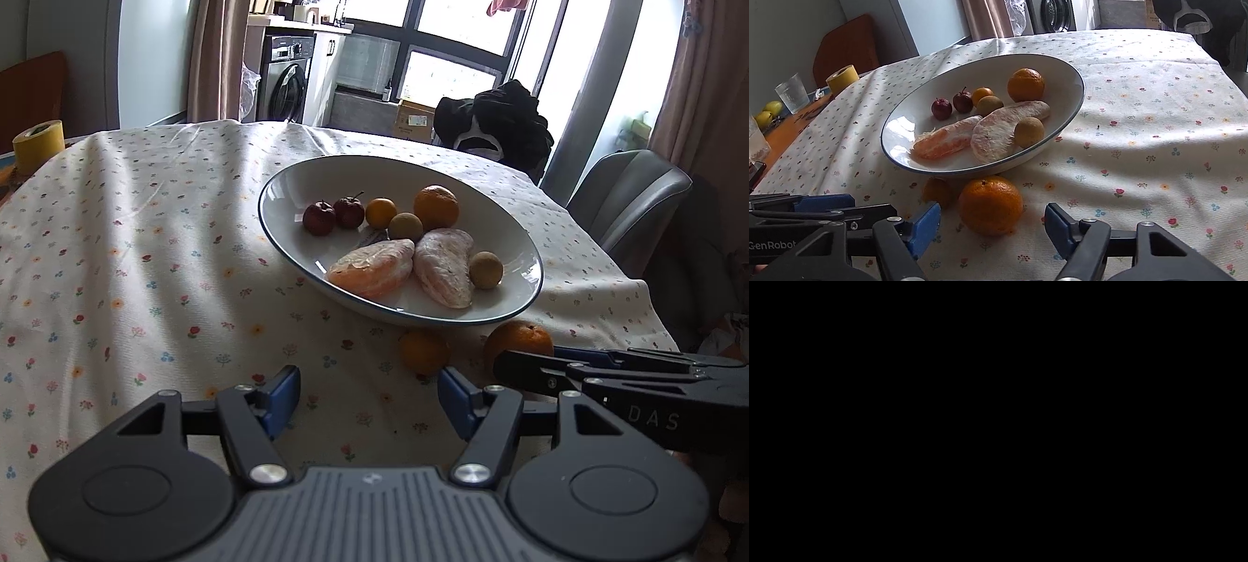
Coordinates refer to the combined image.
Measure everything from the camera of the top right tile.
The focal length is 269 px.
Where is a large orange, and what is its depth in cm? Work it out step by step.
Position in the image: (990, 204)
Opposite edges: (959, 206), (1022, 206)
Size in pixels = 1022 − 959 = 63 px
Real size ≈ 4.1 cm
Depth = focal length × real size / size in pixels = 269 × 4.1 / 63 = 17.5 cm
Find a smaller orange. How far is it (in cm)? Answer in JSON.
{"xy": [937, 191], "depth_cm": 20.2}
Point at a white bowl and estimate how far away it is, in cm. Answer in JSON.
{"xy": [1071, 74], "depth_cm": 25.2}
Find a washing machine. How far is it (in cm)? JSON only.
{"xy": [1050, 1], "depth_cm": 164.6}
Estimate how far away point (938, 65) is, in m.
0.50
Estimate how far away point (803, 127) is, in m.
0.49
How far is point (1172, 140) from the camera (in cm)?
18.3
